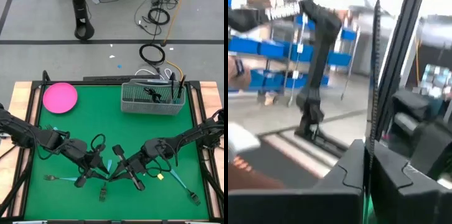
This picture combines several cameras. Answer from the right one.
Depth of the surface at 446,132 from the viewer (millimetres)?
About 149 mm.
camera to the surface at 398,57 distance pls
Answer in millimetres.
474 mm.
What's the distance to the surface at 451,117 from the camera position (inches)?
93.9 in.
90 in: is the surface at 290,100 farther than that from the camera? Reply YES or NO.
YES
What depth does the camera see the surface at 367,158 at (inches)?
Looks like 3.4 in.
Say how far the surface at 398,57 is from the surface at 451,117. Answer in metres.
Around 2.268 m, point to point.
